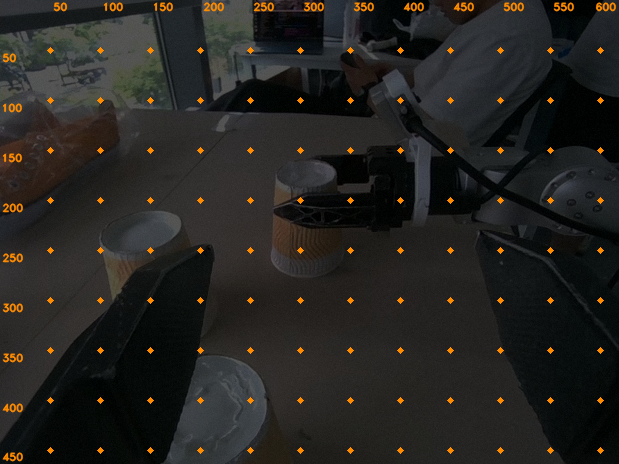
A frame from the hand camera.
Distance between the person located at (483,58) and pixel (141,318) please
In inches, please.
37.6
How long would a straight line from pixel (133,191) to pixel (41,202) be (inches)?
3.8
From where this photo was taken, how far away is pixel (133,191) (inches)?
18.0
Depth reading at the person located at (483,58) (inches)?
32.6
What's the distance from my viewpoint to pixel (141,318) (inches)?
2.5
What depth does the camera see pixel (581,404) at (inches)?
2.5
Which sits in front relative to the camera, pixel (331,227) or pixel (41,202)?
pixel (331,227)
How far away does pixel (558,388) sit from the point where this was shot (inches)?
2.7
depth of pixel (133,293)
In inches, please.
2.7
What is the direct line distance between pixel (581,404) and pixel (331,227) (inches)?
9.0
